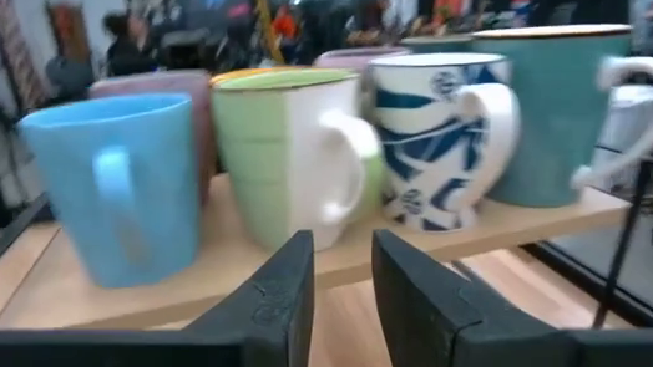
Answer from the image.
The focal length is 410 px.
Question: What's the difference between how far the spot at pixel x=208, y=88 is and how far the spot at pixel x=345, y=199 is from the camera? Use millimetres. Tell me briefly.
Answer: Just about 80 millimeters.

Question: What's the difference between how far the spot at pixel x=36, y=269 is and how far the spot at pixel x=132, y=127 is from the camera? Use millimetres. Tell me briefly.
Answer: Just about 57 millimeters.

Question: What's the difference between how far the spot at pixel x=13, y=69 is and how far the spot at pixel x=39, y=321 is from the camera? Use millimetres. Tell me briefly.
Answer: Just about 2792 millimeters.

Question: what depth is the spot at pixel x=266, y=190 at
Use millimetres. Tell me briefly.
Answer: It's 227 millimeters away.

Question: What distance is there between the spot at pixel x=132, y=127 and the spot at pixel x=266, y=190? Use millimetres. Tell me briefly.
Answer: approx 77 millimeters

